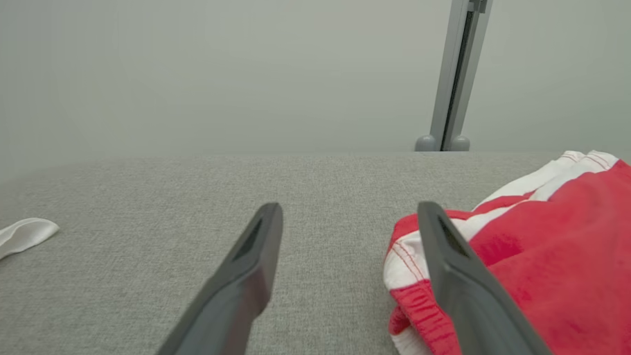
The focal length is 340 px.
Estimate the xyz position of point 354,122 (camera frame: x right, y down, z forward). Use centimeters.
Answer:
(7.8, -11.0, 67.9)

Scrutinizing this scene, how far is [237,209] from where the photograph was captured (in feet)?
0.907

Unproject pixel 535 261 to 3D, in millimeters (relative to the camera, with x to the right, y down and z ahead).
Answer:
(96, 37, 137)

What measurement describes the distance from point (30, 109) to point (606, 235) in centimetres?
88.5

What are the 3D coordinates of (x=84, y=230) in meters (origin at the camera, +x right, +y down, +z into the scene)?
(-0.169, 0.039, 0.267)

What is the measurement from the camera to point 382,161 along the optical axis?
0.346m

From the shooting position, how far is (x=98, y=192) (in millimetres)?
320

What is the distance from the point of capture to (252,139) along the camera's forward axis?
707mm

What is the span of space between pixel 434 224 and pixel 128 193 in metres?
0.294

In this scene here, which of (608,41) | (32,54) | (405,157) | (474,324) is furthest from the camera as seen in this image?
(32,54)

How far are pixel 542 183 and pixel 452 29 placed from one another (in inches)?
16.53

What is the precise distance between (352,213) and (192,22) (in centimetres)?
49.8

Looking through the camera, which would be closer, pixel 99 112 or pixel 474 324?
pixel 474 324

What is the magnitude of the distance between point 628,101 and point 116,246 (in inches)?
34.55

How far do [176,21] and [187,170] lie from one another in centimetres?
37.1

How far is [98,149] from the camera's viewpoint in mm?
736

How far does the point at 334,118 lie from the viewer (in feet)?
2.222

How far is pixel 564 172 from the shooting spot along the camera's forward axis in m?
0.273

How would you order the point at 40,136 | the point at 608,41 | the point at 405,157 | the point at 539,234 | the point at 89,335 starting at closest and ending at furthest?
the point at 539,234
the point at 89,335
the point at 405,157
the point at 608,41
the point at 40,136

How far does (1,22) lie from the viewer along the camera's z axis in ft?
1.998

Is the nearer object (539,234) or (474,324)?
(474,324)

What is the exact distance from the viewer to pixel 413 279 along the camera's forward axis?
0.153 metres

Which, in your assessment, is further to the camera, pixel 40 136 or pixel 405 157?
pixel 40 136
